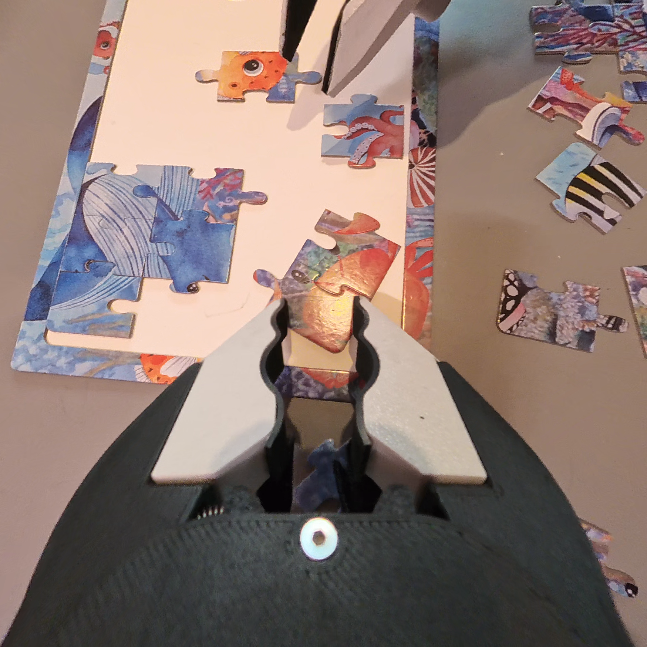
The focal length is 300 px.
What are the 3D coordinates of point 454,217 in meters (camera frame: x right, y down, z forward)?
(0.071, -0.057, 0.165)

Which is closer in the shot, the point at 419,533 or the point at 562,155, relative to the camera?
the point at 419,533

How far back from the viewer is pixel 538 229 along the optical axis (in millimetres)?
163

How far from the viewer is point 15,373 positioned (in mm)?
154

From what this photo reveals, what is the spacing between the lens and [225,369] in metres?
0.090

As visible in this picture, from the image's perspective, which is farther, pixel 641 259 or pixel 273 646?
pixel 641 259

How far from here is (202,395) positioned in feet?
0.263

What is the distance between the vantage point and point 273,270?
16.2cm

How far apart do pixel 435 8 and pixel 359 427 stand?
0.188m

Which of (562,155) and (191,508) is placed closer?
(191,508)

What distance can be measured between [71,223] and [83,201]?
0.015 metres

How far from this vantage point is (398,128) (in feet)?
0.581

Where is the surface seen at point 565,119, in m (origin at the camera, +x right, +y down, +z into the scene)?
(0.138, -0.115, 0.175)

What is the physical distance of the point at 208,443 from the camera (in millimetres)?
68

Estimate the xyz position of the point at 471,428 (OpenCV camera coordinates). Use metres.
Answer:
(0.036, 0.026, 0.072)

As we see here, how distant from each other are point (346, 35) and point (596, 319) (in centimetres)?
17.3

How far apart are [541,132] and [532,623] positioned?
0.728ft

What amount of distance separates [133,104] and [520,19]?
0.243 metres

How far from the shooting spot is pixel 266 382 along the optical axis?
8.6 centimetres

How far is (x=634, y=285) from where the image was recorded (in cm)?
15.3

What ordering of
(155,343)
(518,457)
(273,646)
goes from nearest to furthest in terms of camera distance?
(273,646) → (518,457) → (155,343)

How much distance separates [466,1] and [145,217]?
0.782 ft

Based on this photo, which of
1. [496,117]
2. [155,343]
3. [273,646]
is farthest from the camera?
[496,117]
